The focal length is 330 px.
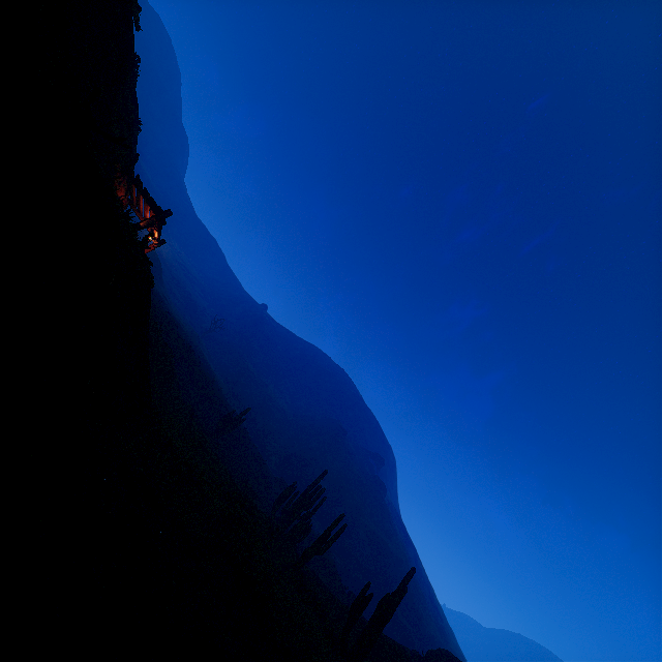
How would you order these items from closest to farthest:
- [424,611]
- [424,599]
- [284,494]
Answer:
1. [284,494]
2. [424,611]
3. [424,599]

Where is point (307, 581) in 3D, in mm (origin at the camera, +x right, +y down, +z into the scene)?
(-1205, 12989, 17141)

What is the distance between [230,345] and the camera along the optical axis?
247 feet

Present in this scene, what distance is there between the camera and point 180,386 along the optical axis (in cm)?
3062

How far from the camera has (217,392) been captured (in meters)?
40.7

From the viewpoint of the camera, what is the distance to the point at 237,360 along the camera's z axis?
7138 centimetres

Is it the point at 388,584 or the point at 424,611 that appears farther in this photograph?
the point at 424,611

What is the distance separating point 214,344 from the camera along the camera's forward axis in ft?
239

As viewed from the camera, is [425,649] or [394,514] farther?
[394,514]

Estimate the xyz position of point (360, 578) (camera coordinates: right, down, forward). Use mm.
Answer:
(3977, 33422, 44656)

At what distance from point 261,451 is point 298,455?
9.63m

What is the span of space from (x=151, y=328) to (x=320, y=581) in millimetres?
19072

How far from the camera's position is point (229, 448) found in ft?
115

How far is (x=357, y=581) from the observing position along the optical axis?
143 ft

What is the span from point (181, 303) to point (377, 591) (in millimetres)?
63826

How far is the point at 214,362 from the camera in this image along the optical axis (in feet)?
214

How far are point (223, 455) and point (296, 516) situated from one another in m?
8.48

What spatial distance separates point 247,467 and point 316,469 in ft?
84.5

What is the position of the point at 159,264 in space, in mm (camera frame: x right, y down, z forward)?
(-30902, -12043, 59750)

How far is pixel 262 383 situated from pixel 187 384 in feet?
132

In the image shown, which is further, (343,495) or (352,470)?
(352,470)

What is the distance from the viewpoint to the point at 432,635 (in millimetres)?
49250

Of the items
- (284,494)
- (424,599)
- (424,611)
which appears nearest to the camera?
(284,494)
